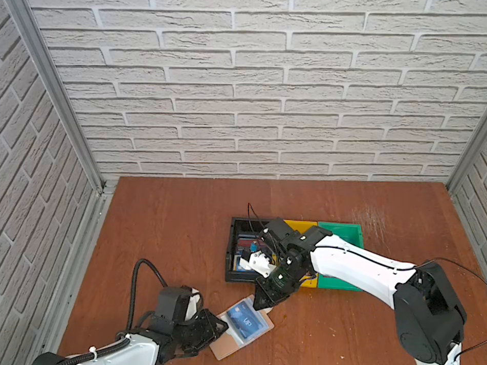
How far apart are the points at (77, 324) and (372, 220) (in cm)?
88.5
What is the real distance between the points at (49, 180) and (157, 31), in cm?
47.6
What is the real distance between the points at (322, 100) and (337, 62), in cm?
11.8
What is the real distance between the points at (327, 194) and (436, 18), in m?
0.563
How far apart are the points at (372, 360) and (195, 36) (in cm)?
89.3
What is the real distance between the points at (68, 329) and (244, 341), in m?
0.440
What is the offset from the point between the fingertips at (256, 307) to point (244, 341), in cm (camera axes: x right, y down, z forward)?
-2.8, 8.4, 1.1
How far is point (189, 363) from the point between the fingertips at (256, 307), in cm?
20.3
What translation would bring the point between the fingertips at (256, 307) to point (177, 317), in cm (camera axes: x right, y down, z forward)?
-15.6, -1.3, -14.4
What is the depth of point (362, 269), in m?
0.595
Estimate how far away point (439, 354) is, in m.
0.526
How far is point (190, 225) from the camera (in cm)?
113.3
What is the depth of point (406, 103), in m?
1.066
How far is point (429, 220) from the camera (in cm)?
116.9
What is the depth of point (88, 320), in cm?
93.5
